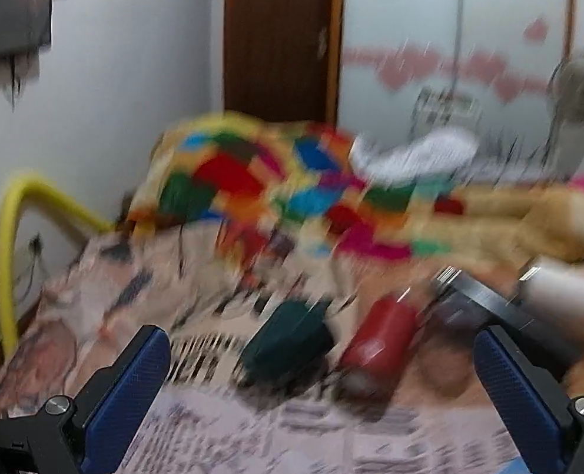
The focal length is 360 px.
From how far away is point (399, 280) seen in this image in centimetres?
62.0

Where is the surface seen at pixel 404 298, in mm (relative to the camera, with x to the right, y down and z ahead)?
(125, 69, 386)

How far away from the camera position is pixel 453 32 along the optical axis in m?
1.78

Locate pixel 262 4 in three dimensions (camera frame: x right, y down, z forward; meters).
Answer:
(-0.268, -1.811, 2.407)

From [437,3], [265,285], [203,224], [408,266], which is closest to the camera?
[265,285]

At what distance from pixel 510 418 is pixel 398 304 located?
0.999ft

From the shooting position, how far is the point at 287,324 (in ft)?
1.16

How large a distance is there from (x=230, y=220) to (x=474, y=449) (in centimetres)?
59.1

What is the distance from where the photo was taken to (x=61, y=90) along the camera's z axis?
1164 mm

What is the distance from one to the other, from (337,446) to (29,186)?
50.81 inches

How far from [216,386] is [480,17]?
2335mm

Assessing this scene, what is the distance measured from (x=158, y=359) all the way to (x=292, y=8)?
290.3cm

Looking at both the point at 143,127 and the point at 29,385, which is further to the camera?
the point at 143,127

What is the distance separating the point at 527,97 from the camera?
1843 mm

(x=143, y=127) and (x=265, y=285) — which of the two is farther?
(x=143, y=127)

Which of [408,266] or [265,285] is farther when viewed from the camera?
[408,266]

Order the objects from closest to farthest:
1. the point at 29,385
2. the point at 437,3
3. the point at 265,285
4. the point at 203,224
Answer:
the point at 29,385 < the point at 265,285 < the point at 203,224 < the point at 437,3

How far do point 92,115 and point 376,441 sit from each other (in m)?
1.67

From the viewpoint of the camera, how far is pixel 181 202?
2.649 ft

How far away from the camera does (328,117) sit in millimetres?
2172

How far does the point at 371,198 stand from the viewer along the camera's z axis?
35.72 inches

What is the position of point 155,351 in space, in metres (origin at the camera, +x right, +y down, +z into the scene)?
(-0.043, 0.036, 0.104)

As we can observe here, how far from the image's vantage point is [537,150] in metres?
1.97
